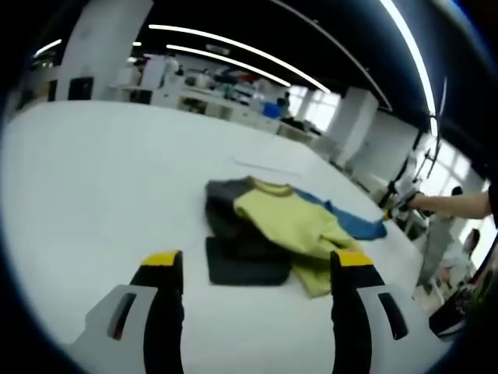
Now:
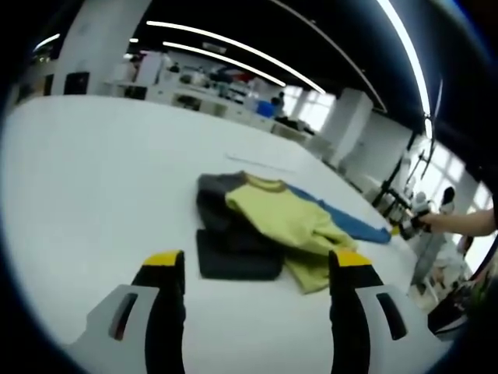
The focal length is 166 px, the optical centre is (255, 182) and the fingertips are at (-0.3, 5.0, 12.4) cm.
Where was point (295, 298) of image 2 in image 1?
[300, 302]
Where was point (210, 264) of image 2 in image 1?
[219, 270]
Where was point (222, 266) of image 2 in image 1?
[231, 272]
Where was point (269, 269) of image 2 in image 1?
[276, 275]
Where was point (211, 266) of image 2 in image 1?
[220, 273]
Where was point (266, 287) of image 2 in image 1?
[272, 291]
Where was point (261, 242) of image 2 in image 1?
[269, 249]
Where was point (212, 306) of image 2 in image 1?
[220, 311]
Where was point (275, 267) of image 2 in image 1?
[282, 272]
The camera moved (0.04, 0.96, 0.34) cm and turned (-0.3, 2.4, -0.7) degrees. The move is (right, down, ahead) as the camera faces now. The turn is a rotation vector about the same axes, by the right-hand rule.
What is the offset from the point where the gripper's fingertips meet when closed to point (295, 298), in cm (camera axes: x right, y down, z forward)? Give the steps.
In image 1: (300, 302)
Lens distortion: too large to triangulate
Depth ≈ 17.0 cm
Right of the camera ≈ 5.1 cm
Down from the camera ≈ 14.7 cm
From the fingertips = (right, down, depth) - fingertips = (5.1, 14.7, 17.0) - (-0.3, 5.0, 12.4) = (5.4, 9.7, 4.6) cm
Between the fingers? no
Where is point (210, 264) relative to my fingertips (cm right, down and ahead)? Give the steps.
In image 1: (219, 270)
Lens distortion: too large to triangulate
Depth ≈ 16.7 cm
Right of the camera ≈ -5.1 cm
Down from the camera ≈ 9.2 cm
From the fingertips = (right, down, depth) - fingertips = (-5.1, 9.2, 16.7) - (-0.3, 5.0, 12.4) = (-4.8, 4.2, 4.3) cm
Between the fingers? no
